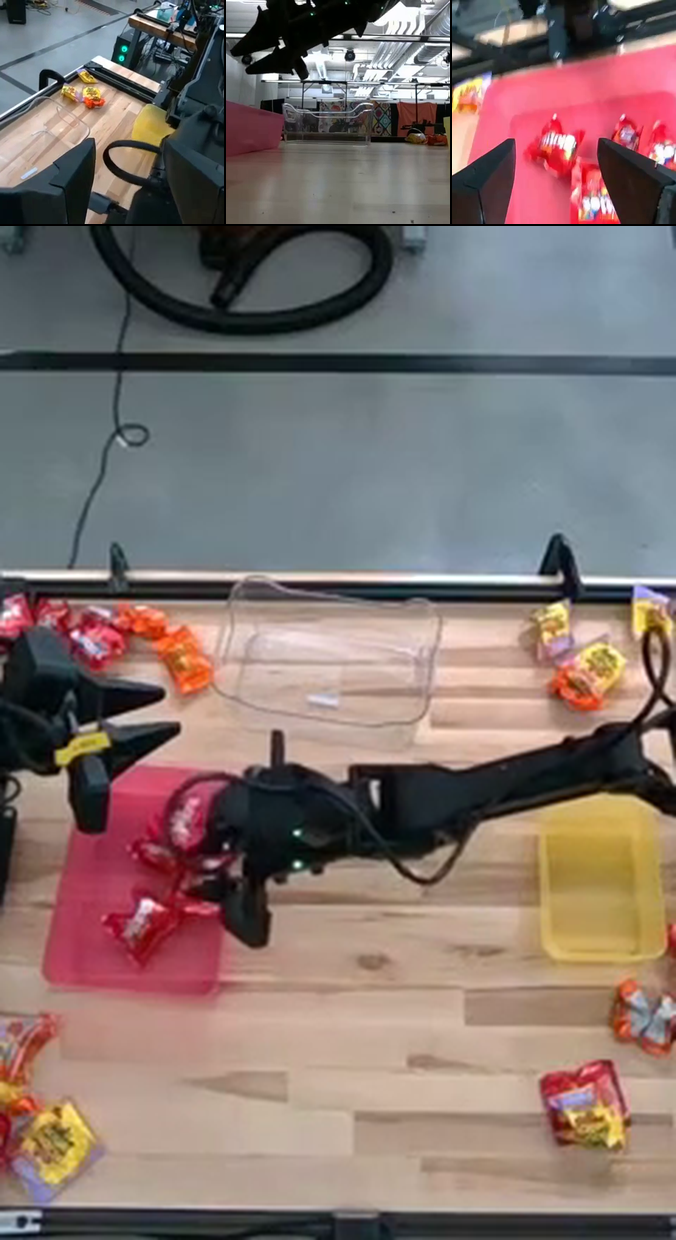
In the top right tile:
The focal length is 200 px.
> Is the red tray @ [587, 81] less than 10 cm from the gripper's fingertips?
no
